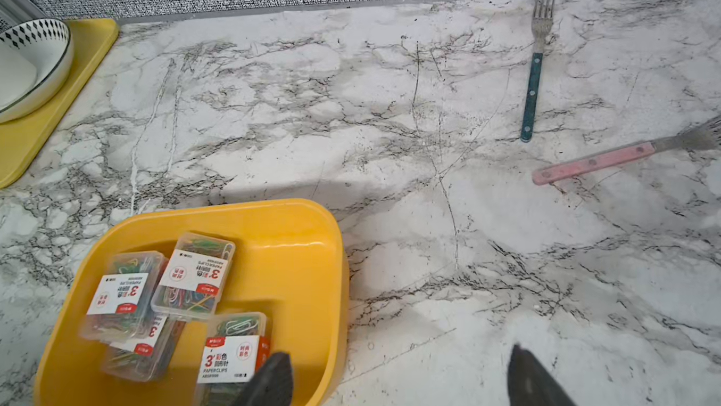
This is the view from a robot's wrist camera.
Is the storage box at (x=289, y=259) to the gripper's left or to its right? left
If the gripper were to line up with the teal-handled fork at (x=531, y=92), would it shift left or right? right
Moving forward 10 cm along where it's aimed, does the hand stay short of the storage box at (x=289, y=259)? yes
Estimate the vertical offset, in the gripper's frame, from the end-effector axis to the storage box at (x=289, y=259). down 14.8 cm
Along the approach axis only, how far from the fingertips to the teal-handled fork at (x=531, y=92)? ~34.2 cm
